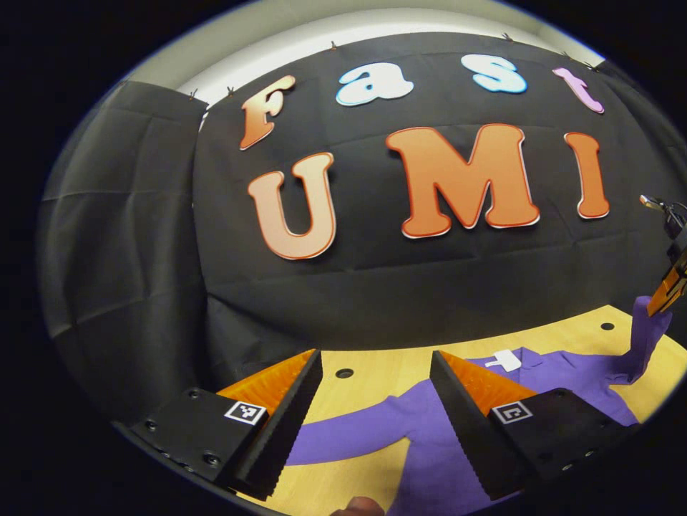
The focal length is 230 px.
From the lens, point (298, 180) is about 0.631 m away.
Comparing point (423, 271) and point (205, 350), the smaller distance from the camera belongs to point (423, 271).
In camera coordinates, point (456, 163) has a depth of 0.473 m.
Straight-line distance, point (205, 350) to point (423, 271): 0.858 m.
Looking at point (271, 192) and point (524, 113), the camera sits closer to point (524, 113).
